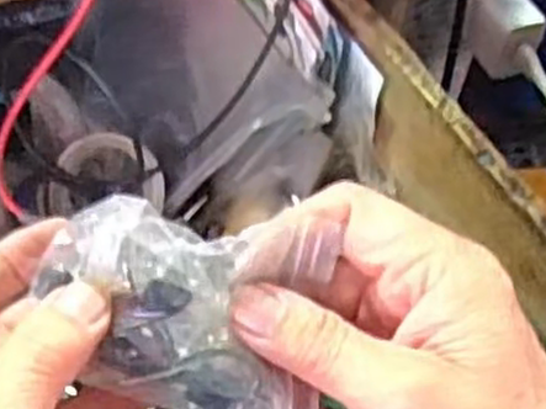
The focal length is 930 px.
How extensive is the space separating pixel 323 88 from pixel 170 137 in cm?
8.2

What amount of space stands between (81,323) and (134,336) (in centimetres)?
1.9

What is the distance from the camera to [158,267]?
0.281 meters

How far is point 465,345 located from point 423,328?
0.015 metres

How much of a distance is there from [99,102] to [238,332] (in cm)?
22.5

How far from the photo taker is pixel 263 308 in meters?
0.297

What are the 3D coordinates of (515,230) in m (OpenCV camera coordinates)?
(0.107, 0.012, 0.428)

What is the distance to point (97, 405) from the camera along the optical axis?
30.5cm

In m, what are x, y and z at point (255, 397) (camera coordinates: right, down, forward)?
(-0.006, 0.062, 0.297)

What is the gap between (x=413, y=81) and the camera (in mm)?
459

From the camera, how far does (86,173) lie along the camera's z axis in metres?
0.488

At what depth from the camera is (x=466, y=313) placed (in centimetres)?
28.8

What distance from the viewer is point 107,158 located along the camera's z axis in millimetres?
487

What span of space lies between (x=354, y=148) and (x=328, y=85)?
3.5 cm

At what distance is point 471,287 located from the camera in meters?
0.289

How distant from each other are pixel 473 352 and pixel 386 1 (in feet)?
1.074

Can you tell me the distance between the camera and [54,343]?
0.846 feet

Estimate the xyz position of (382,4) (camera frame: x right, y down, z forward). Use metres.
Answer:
(0.063, -0.118, 0.565)
